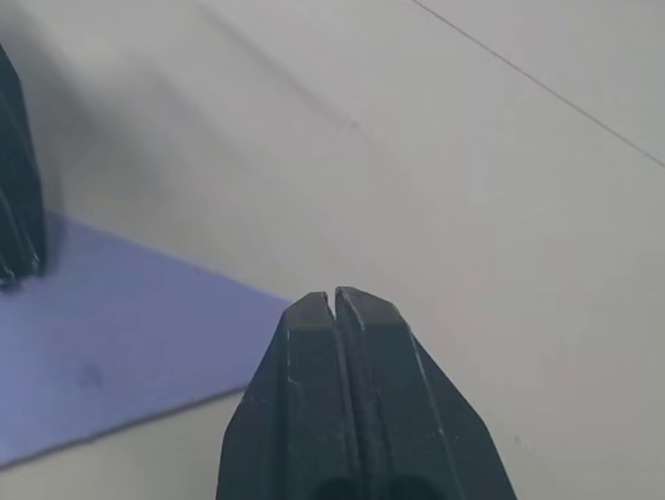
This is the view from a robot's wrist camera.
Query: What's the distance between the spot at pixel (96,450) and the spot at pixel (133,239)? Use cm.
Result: 5.0 centimetres.
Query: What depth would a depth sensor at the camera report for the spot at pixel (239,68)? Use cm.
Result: 19.8 centimetres.
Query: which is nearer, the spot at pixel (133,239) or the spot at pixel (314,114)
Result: The spot at pixel (133,239).
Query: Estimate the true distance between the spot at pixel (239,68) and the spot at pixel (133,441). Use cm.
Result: 14.3 centimetres.
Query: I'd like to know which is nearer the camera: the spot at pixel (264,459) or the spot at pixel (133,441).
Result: The spot at pixel (264,459).
